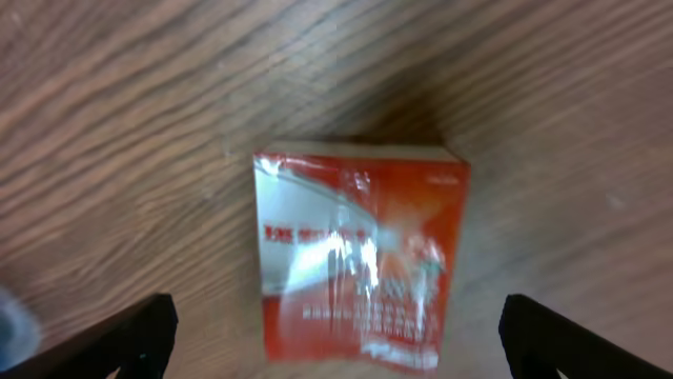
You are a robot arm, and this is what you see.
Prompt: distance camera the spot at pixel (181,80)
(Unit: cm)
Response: Around 13.3 cm.

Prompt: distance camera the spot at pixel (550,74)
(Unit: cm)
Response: Around 12.2 cm.

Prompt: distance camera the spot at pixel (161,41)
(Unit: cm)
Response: Around 12.9 cm.

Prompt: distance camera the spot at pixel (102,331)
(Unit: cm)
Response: Around 7.0 cm.

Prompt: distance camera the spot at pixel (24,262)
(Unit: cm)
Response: Around 17.2 cm.

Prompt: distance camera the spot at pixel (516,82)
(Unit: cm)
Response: Around 12.4 cm.

